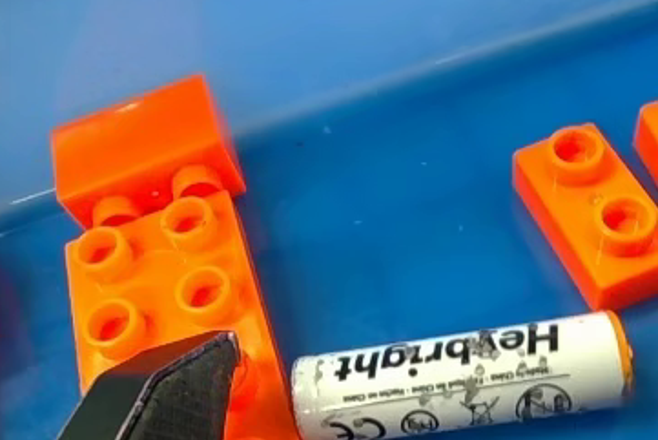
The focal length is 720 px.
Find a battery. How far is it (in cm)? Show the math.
Pixel: (460, 378)
Endpoints: (294, 407), (632, 356)
Size in the image = √((632 - 294)² + (407 - 356)²) = 342 px
Physical size ≈ 5.3 cm
Distance = focal length · physical size / size in the image = 720 · 5.3 / 342 = 11.2 cm
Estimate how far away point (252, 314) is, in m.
0.126
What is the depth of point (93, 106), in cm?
14.6
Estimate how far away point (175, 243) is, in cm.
13.2
